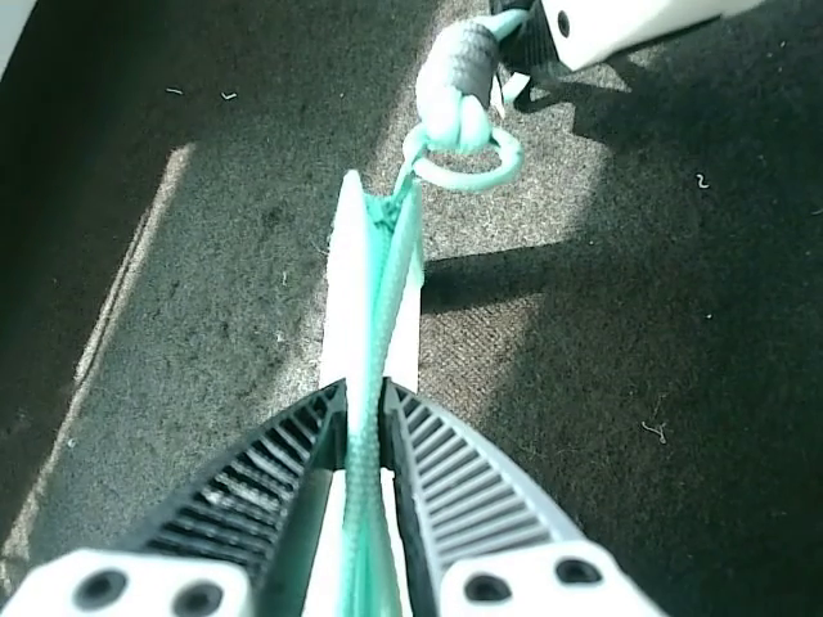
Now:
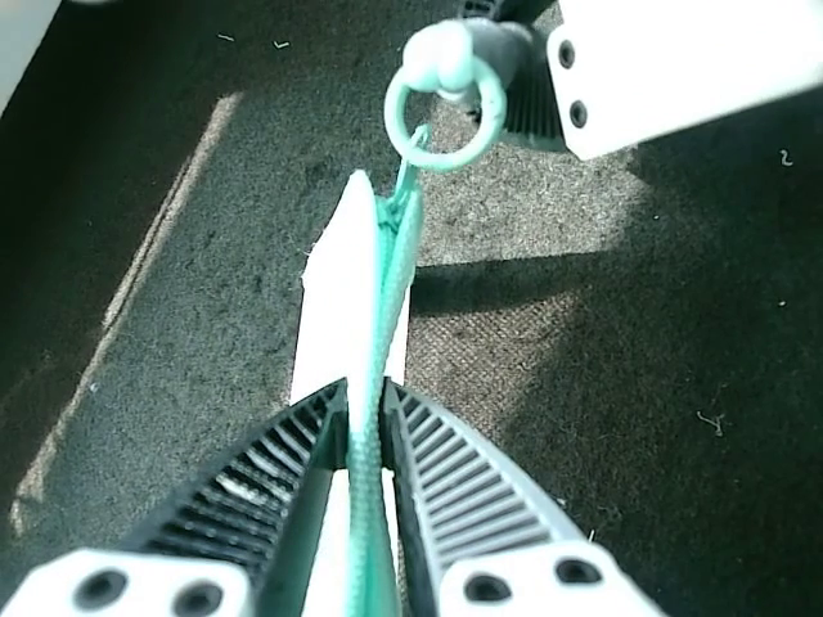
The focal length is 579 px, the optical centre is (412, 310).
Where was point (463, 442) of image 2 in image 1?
on the gripper
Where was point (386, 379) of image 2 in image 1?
on the gripper
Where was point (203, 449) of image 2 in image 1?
hidden
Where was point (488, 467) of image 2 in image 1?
on the gripper
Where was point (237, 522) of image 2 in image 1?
on the gripper
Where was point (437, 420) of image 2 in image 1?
on the gripper
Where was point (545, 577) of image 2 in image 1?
on the gripper
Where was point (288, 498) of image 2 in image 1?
on the gripper
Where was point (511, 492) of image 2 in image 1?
on the gripper
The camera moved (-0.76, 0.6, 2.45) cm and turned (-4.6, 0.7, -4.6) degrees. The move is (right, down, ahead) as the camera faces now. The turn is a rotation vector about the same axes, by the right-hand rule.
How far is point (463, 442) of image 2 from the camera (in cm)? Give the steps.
In image 1: it moves with the camera, so can't triangulate
Depth by eye ≈ 10.9 cm
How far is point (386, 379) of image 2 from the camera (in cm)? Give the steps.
In image 1: it moves with the camera, so can't triangulate
Depth by eye ≈ 13.7 cm
